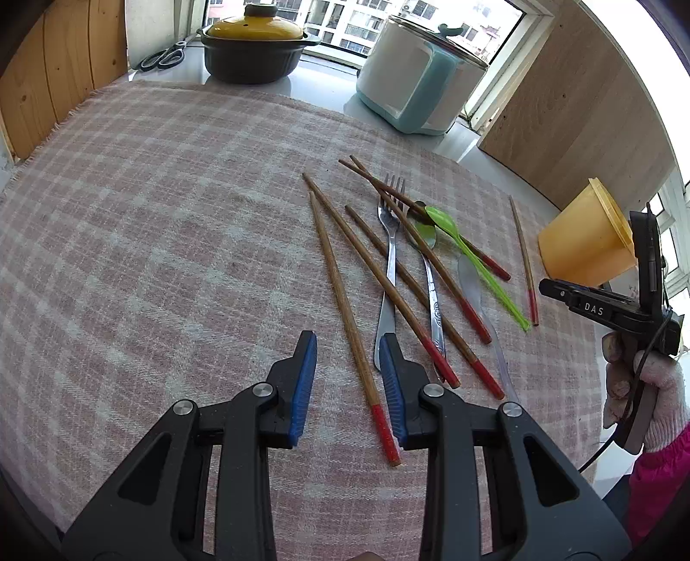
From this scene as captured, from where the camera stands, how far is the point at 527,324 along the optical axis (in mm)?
239

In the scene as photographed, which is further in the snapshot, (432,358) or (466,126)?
(466,126)

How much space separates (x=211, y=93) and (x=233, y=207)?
21.2 centimetres

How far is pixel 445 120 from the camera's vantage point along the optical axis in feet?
1.08

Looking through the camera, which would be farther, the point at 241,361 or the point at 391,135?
the point at 391,135

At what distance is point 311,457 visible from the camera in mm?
132

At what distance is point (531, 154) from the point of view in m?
0.39

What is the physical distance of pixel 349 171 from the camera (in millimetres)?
254

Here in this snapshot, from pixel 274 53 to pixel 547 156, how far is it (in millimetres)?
519

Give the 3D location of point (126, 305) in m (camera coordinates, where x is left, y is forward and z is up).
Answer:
(0.149, 0.133, -0.022)

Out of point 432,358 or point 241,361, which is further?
point 432,358

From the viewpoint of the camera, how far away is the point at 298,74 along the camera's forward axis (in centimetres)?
34.8

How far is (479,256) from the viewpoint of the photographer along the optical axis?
0.25m

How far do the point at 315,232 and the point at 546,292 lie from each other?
251 mm

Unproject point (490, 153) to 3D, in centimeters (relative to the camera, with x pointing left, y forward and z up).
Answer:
(-27.6, 41.7, 22.7)

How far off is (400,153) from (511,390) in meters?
0.29

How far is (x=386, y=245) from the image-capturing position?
22.4 centimetres

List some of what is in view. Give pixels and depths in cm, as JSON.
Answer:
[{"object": "fork handle", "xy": [388, 302], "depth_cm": 19.7}]
